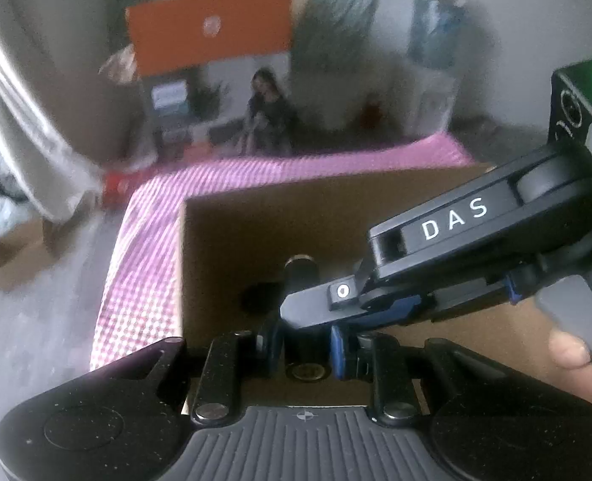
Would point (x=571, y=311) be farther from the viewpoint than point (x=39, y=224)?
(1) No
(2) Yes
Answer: 1
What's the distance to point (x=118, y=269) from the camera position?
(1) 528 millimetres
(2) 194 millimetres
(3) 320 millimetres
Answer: 3
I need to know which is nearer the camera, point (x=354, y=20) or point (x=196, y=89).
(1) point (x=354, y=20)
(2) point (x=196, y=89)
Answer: 2
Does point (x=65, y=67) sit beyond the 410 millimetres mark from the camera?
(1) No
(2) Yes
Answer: 2
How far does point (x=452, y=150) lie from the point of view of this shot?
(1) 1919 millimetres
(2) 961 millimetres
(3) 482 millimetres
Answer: 3
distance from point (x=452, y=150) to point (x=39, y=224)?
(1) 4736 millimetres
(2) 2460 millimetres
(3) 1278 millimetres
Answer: 3
